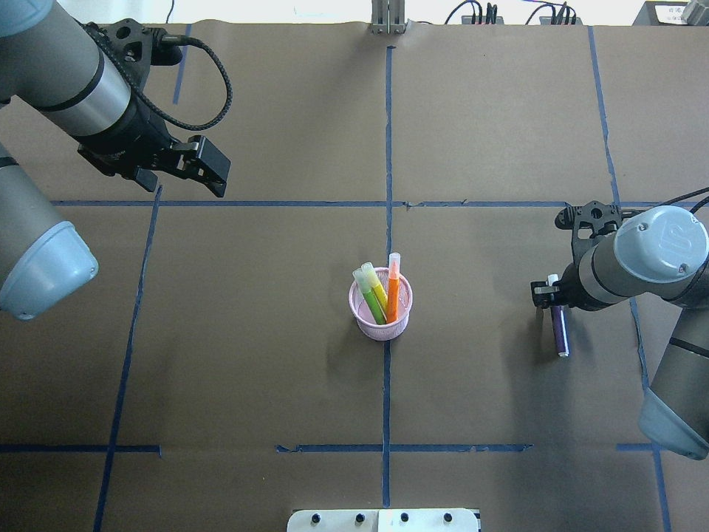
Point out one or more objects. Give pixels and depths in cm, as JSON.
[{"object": "orange highlighter pen", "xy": [393, 274], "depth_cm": 74.1}, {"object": "yellow highlighter pen", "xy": [374, 278], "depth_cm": 75.0}, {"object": "green highlighter pen", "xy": [360, 277], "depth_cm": 73.6}, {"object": "small steel cup", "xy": [696, 12], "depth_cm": 107.8}, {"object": "aluminium frame post", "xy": [388, 16], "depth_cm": 99.2}, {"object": "pink mesh pen holder", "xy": [382, 273], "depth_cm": 75.8}]
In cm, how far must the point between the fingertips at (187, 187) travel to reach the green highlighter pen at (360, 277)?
25.5
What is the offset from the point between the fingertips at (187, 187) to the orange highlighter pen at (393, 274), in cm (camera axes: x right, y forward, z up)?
25.3, 10.2, -11.0
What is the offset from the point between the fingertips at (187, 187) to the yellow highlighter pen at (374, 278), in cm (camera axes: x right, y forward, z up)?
22.5, 11.1, -11.6
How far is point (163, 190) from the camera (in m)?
0.90
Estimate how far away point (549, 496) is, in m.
0.73
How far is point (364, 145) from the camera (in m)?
0.94
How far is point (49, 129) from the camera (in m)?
0.94
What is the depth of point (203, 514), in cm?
72.1
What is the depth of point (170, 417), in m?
0.77
